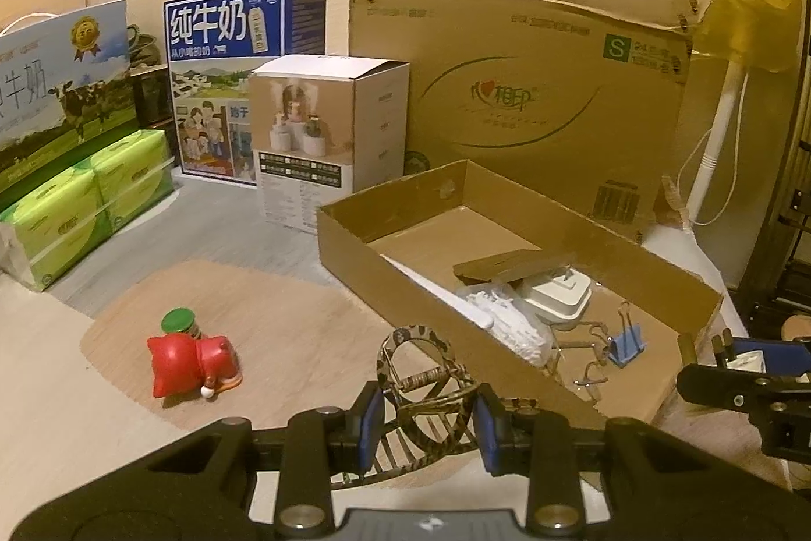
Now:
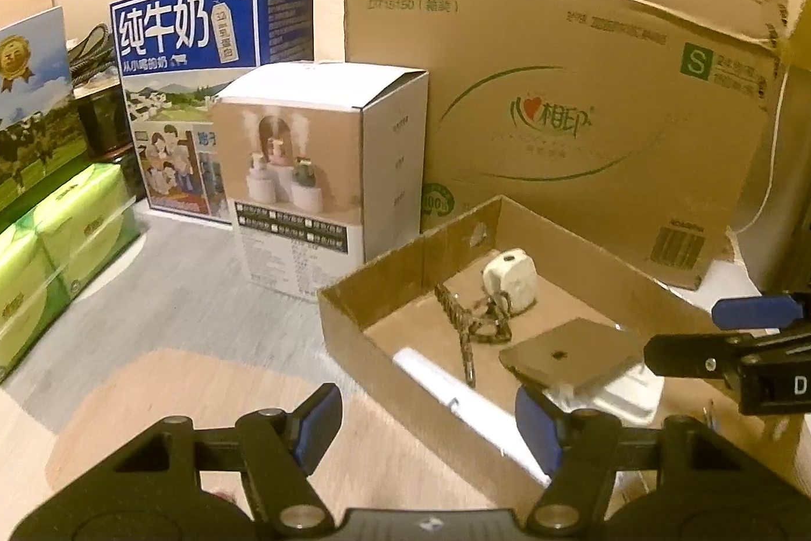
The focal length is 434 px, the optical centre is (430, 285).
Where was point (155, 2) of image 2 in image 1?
[203, 3]
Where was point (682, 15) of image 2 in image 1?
[602, 12]
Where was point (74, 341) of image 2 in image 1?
[115, 258]
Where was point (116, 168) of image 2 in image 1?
[161, 132]
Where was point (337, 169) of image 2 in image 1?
[337, 123]
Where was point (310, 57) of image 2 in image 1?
[321, 52]
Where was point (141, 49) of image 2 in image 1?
[188, 39]
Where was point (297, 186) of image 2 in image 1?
[307, 137]
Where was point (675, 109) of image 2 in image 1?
[601, 86]
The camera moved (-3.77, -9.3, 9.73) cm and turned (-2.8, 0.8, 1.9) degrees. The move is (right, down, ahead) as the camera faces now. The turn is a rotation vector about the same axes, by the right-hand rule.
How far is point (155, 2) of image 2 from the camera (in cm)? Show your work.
Same point in image 1: (203, 3)
Lens distortion: too large to triangulate
Depth by eye ≈ 29.9 cm
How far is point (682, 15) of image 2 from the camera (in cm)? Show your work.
Same point in image 1: (602, 12)
Lens distortion: too large to triangulate
Depth by eye ≈ 25.9 cm
